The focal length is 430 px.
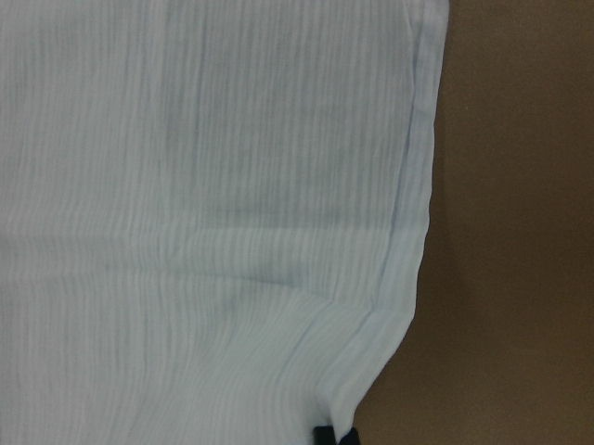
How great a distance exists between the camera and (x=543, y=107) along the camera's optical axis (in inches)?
8.43

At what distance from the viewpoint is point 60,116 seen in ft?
0.85

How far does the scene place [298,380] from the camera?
20.9 centimetres

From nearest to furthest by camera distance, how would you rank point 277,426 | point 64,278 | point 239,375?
point 277,426 → point 239,375 → point 64,278

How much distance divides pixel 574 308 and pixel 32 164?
0.31 metres

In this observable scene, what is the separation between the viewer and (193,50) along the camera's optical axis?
245 mm

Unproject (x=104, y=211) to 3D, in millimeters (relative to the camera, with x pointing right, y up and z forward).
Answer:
(-114, 6, 253)

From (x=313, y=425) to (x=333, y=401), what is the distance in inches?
0.65

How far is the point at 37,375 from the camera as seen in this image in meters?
0.26

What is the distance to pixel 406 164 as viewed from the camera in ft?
0.74

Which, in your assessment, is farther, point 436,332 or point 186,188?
point 186,188

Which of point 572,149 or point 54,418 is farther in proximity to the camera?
point 54,418

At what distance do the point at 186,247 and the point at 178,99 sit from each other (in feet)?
0.28

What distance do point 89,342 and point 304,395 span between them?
5.45 inches

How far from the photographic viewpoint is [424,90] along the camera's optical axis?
8.79 inches

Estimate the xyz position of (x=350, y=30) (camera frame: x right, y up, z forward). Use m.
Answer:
(0.028, 0.102, 0.230)

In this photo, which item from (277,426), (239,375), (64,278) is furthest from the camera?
(64,278)

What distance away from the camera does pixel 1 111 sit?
0.27 meters

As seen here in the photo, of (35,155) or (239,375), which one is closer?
(239,375)

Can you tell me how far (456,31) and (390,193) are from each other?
9.0cm

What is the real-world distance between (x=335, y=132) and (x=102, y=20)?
0.16m

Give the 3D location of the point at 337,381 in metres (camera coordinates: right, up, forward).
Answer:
(0.018, -0.074, 0.197)

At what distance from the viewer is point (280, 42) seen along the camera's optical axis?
0.24m
